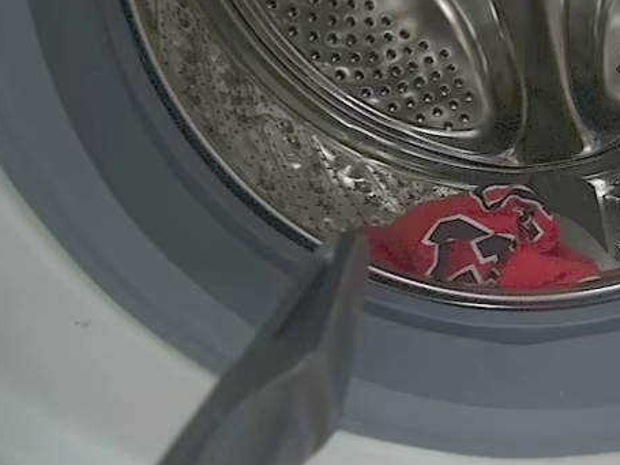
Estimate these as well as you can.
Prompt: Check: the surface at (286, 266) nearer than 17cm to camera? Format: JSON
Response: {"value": false}

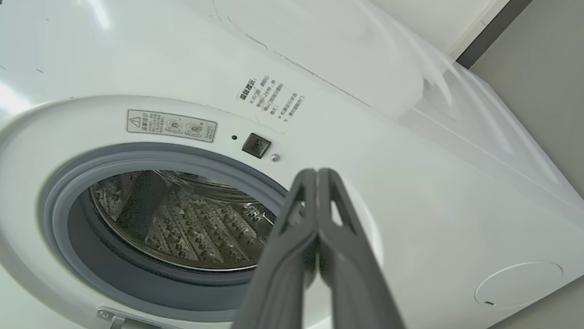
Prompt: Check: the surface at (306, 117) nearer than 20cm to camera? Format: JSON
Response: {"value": false}

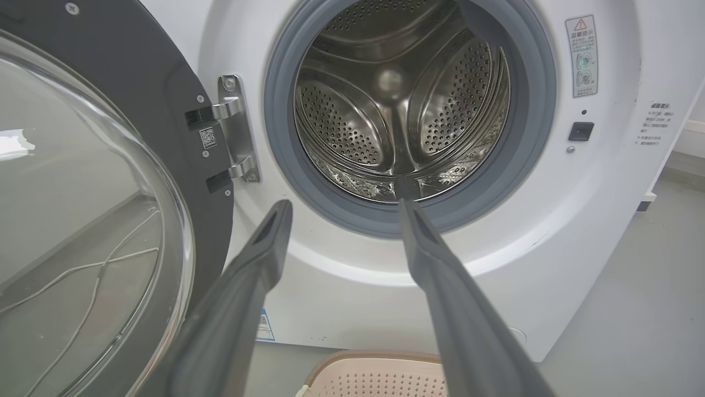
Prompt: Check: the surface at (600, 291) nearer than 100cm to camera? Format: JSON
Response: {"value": true}

